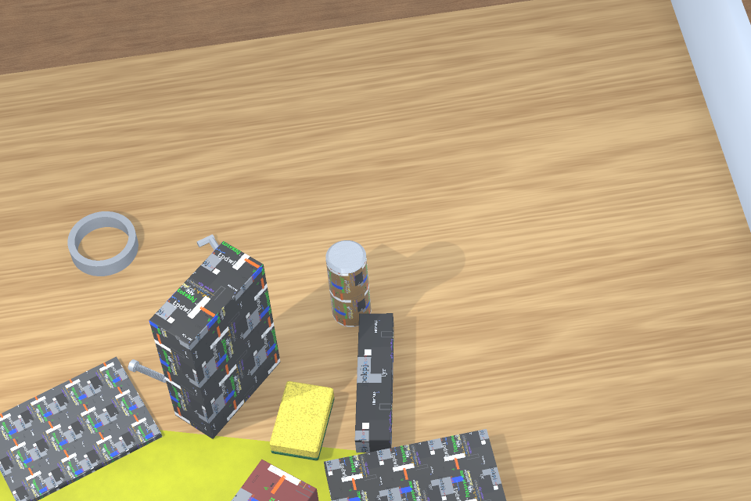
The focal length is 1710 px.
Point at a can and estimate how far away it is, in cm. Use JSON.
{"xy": [348, 282], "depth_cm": 222.7}
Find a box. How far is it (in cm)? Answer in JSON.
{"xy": [217, 339], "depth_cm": 209.5}
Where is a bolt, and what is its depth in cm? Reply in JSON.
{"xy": [145, 370], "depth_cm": 227.8}
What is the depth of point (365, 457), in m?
2.17
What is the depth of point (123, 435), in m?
2.22
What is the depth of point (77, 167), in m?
2.50
